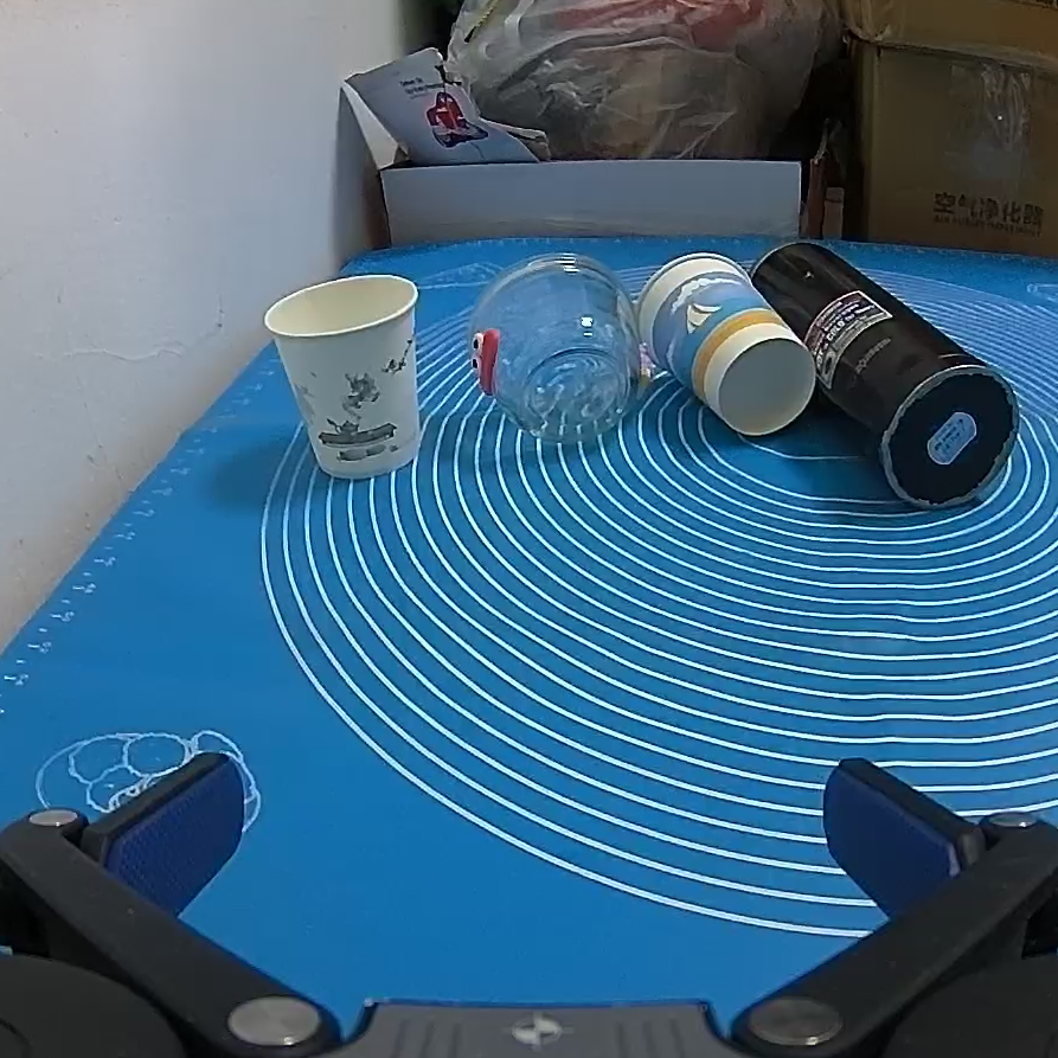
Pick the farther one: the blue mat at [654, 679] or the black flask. the black flask
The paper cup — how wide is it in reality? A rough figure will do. roughly 6 centimetres
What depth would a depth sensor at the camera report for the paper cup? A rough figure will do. roughly 37 centimetres
